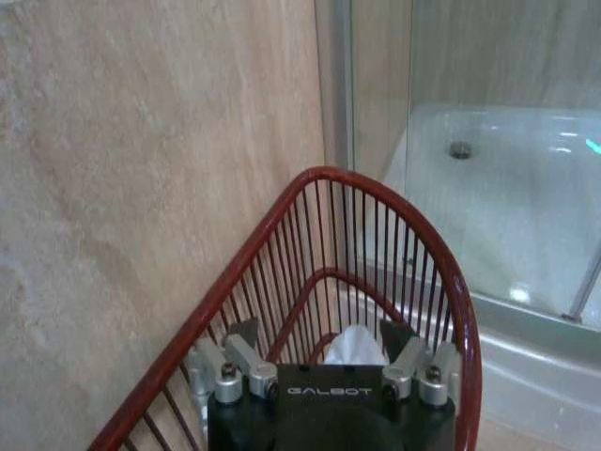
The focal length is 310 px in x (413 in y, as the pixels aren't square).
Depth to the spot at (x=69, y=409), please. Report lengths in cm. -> 19 centimeters
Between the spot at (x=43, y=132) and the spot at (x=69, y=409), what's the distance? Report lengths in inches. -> 5 inches
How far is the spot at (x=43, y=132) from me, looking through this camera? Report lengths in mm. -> 160 millimeters
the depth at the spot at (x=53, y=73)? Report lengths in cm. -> 16 centimeters
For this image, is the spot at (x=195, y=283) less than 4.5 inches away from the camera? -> no
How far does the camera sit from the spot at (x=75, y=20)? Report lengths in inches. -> 7 inches
